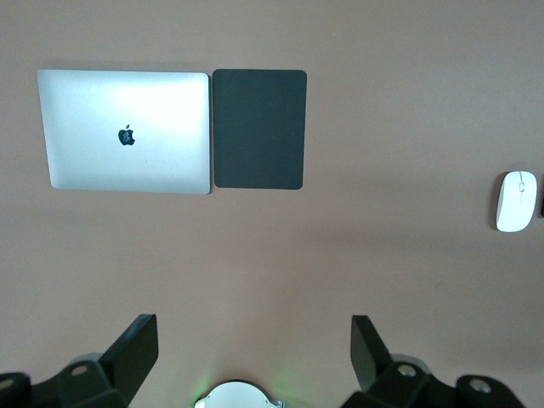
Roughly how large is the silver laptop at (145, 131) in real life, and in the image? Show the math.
True size ≈ 30.3 cm
Opposite edges: (44, 129), (209, 133)
Size in the image = √((209 − 44)² + (133 − 129)²) = 165 px
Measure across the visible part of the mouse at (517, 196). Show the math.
True size ≈ 11.1 cm
Opposite edges: (512, 231), (522, 170)
Size in the image = √((522 − 512)² + (231 − 170)²) = 62 px
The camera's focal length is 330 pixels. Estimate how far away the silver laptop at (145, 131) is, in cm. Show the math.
Distance from the camera = focal length × true size ÷ size in the image = 330 × 30.3 ÷ 165 = 60.6 cm
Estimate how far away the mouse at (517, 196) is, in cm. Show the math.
Distance from the camera = focal length × true size ÷ size in the image = 330 × 11.1 ÷ 62 = 59.1 cm
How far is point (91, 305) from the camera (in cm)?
67.5
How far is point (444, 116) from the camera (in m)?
0.575
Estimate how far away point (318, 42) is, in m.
0.553
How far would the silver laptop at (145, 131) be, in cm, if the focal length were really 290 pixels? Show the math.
Distance from the camera = focal length × true size ÷ size in the image = 290 × 30.3 ÷ 165 = 53.3 cm
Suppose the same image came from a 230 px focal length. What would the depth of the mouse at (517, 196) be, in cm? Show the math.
Distance from the camera = focal length × true size ÷ size in the image = 230 × 11.1 ÷ 62 = 41.2 cm
